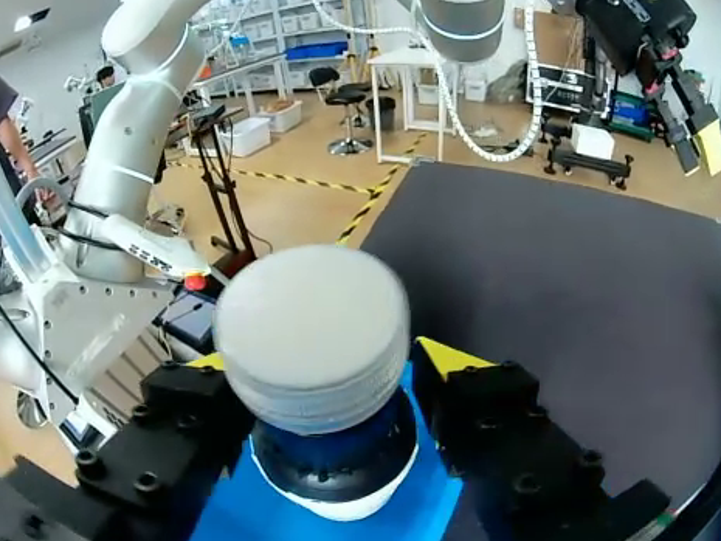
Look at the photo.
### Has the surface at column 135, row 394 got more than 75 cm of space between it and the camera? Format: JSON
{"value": false}

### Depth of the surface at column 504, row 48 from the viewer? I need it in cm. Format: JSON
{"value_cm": 287.5}

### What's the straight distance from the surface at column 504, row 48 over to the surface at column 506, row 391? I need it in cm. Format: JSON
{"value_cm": 412.2}

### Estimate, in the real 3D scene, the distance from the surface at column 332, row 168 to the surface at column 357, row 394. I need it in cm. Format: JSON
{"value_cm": 226.7}

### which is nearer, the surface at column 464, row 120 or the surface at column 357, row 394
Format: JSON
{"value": "surface at column 357, row 394"}

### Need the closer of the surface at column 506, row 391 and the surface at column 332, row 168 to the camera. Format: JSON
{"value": "surface at column 506, row 391"}

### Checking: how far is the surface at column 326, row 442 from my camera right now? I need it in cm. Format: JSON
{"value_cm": 8.5}

